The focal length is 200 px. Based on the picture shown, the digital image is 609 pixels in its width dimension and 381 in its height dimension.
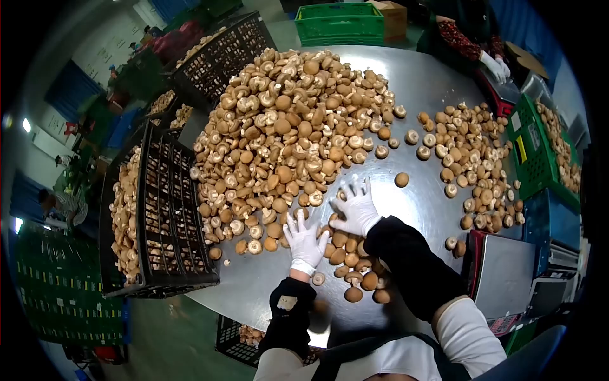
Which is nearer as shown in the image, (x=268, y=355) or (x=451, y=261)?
(x=268, y=355)

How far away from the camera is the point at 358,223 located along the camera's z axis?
1.346 feet

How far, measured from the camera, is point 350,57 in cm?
72.5

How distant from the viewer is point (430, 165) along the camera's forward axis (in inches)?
19.26

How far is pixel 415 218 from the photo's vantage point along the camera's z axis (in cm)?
45.8

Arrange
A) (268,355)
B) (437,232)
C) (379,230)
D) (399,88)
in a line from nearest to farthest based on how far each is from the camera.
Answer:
1. (268,355)
2. (379,230)
3. (437,232)
4. (399,88)

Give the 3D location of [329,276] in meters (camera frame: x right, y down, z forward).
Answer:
(0.086, 0.220, 0.478)

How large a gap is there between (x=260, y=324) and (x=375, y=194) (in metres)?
0.50

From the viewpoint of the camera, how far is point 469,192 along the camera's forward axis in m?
0.44

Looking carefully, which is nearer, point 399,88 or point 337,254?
point 337,254

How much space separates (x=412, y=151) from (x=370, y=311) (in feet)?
1.58

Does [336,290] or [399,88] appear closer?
[336,290]

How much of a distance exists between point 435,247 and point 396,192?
0.646 feet

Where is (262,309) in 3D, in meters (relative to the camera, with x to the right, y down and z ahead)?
(-0.100, 0.333, 0.483)

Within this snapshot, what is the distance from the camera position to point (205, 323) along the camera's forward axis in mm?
1218

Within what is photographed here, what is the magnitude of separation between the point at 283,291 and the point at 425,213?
423 millimetres

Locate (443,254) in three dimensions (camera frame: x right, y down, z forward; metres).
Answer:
(0.401, 0.168, 0.405)

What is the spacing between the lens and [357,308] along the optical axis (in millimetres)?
430

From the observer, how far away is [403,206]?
483 mm

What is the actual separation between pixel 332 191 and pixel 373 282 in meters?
0.28

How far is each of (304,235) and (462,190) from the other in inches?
19.84

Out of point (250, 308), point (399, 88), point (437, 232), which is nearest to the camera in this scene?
point (437, 232)

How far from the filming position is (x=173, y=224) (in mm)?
481
